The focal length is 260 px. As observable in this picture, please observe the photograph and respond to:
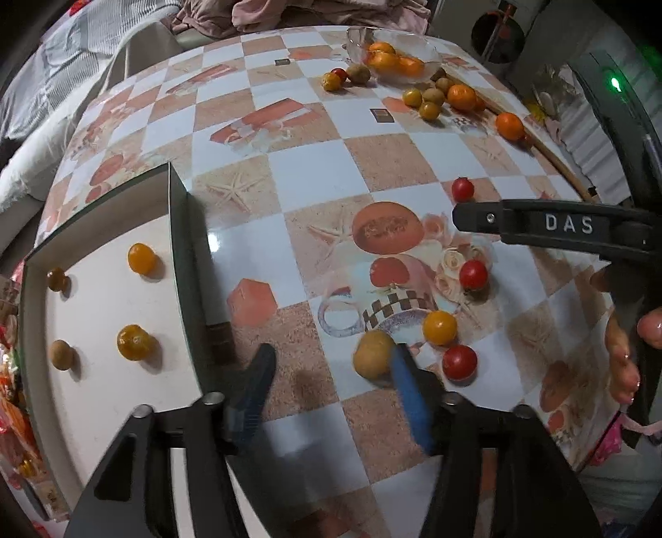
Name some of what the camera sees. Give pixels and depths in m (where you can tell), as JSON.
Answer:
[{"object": "tan longan", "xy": [370, 353], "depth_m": 0.129}, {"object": "white tray", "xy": [103, 397]}, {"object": "yellow tomato", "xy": [439, 327], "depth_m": 0.140}]

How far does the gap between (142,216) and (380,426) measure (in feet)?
0.765

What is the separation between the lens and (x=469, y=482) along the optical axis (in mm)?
40

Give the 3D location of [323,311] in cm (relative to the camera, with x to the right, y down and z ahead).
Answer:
(-0.6, 1.8, 15.3)

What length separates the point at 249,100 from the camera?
0.689 ft

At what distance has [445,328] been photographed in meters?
0.139

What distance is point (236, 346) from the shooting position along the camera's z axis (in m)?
0.143

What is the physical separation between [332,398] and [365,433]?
0.099 ft

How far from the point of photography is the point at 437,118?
0.733ft

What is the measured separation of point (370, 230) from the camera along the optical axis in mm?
172

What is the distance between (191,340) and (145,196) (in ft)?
0.423

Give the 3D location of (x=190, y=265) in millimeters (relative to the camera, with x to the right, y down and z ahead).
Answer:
(-91, -11, 145)

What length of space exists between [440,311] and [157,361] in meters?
0.182

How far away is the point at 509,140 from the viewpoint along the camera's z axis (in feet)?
0.761

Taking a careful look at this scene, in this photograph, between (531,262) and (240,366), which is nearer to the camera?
(240,366)

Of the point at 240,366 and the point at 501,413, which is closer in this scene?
the point at 501,413

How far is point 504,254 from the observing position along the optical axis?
0.580 feet

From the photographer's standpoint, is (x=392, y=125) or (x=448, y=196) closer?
(x=448, y=196)
